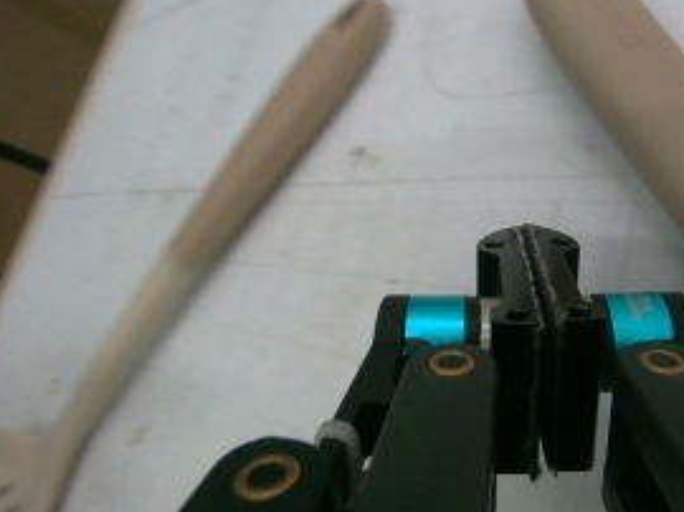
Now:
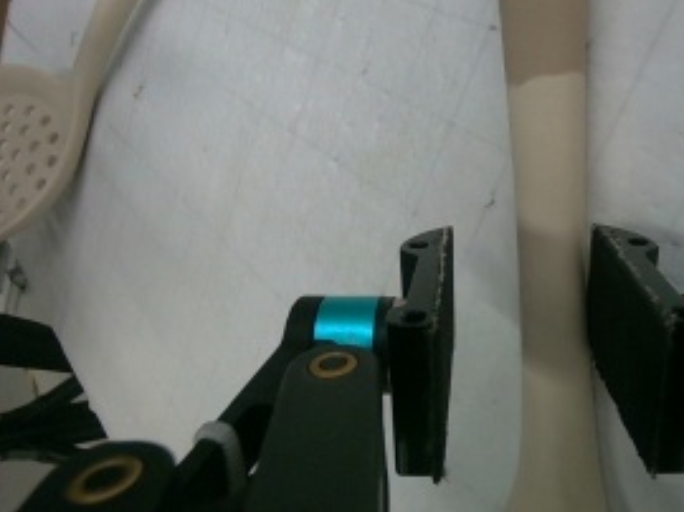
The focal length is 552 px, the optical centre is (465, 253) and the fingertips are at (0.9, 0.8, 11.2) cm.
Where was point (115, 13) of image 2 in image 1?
[122, 353]
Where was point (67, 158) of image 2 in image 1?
out of view
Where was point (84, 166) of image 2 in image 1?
out of view
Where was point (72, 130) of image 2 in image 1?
[43, 496]
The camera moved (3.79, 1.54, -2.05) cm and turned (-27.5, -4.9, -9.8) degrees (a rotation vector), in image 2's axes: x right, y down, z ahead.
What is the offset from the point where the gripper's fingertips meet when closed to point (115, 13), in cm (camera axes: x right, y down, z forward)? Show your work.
Match in image 1: (122, 353)
Lens distortion: small
With the camera's turn undone = (122, 353) rotated by (27.5, 4.9, 9.8) degrees = (179, 27)
Parallax in x = 179 − 115 = 64 px
Pixels from centre = 179 − 465 = -286 px
Depth = (focal length × move right − pixels from centre × move ahead) / parallax = (552 × 3.79 − (-286) × (-2.05)) / 64 = (2092.08 − 586.3) / 64 = 1505.78 / 64 = 23.5 cm
Right of the camera ≈ -15.1 cm
Down from the camera ≈ -10.3 cm
From the fingertips = (right, down, depth) − fingertips = (-15.1, -10.3, 23.5) − (0.9, 0.8, 11.2) = (-16.0, -11.1, 12.3) cm
Would closing now pinch that exact spot? no
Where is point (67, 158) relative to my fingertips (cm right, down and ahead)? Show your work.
Match in image 1: out of view, so can't triangulate
Depth by eye ≈ 26.4 cm
Right of the camera ≈ -19.3 cm
Down from the camera ≈ -4.6 cm
From the fingertips = (right, down, depth) − fingertips = (-19.3, -4.6, 26.4) − (0.9, 0.8, 11.2) = (-20.2, -5.4, 15.2) cm
Would closing now pinch that exact spot? no
